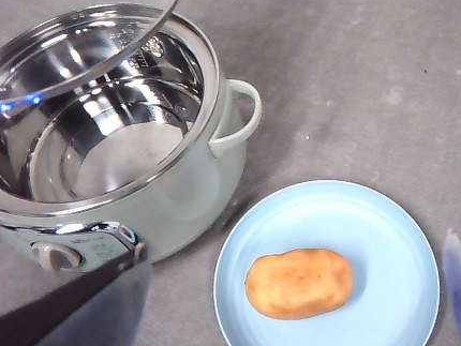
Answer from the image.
1. Is the potato broader than 7.7 cm?
A. No B. Yes
A.
2. State which way the potato must move sideways for it to be horizontally centred in the photo.
A. left B. right
A.
